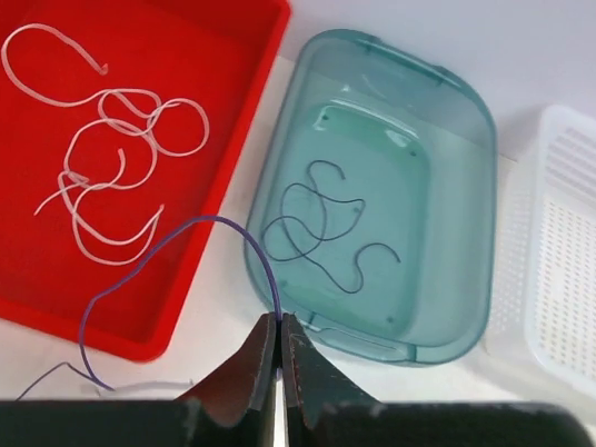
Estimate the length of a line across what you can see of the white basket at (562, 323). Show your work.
True size ≈ 35.5 cm
Edge pixels: (560, 107), (560, 398)
Size in the image = 398 − 107 = 291 px
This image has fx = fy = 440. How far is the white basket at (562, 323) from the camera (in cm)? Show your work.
Distance from the camera = focal length × true size ÷ size in the image = 440 × 35.5 ÷ 291 = 53.7 cm
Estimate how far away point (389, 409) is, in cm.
3.2
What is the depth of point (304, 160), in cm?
52.3
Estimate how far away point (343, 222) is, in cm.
51.0
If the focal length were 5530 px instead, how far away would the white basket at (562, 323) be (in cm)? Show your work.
Distance from the camera = focal length × true size ÷ size in the image = 5530 × 35.5 ÷ 291 = 674.6 cm
